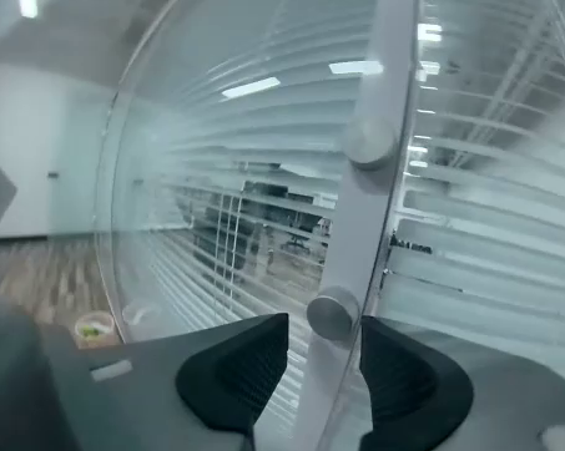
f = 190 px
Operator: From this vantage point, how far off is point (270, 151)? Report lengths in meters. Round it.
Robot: 0.19 meters, roughly.
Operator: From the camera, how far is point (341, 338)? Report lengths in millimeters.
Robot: Around 99 millimeters.
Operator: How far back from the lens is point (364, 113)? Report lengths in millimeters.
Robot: Roughly 110 millimeters from the viewpoint.
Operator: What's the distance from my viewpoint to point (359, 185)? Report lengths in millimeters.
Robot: Depth: 110 millimeters.
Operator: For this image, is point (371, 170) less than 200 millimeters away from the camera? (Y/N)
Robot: Y
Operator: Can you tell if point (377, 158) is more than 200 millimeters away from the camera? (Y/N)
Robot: N
